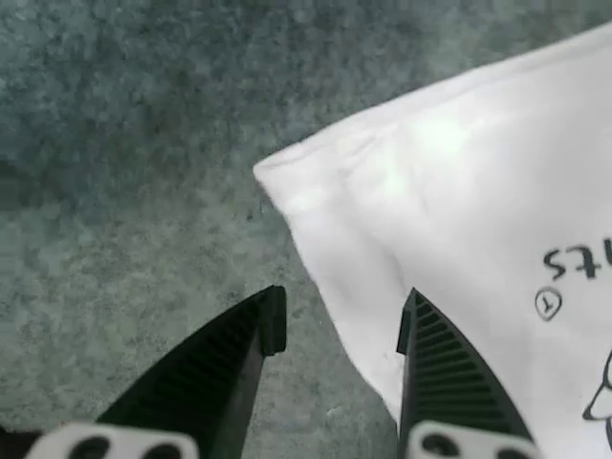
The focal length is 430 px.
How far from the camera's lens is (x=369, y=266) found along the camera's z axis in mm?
161

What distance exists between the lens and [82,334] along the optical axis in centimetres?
18.8

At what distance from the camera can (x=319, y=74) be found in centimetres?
13.2

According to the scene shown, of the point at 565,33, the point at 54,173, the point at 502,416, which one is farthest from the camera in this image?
the point at 54,173

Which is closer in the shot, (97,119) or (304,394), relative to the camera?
(97,119)

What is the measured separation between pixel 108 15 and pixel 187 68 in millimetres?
26

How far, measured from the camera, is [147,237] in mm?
163

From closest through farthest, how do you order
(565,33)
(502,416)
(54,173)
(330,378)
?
(502,416), (565,33), (54,173), (330,378)

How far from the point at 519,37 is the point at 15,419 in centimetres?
27.6

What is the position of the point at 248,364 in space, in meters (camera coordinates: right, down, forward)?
(-0.016, 0.031, 0.101)

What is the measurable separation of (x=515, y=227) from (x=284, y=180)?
0.082m

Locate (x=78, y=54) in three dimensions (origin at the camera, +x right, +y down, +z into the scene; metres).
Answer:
(-0.072, -0.053, 0.132)

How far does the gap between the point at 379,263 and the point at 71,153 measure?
0.114 metres

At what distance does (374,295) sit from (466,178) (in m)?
0.056

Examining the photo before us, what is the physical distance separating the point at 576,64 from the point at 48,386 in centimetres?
25.1

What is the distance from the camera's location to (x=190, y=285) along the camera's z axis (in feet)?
0.569

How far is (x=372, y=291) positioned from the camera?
167mm

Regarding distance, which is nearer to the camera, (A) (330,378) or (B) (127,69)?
(B) (127,69)

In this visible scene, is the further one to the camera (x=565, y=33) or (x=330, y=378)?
(x=330, y=378)

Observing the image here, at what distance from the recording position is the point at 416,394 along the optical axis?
88mm

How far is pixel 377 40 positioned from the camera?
126 mm

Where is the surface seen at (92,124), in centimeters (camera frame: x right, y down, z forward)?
(-7.3, -3.5, 14.3)

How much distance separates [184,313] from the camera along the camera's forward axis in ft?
0.592
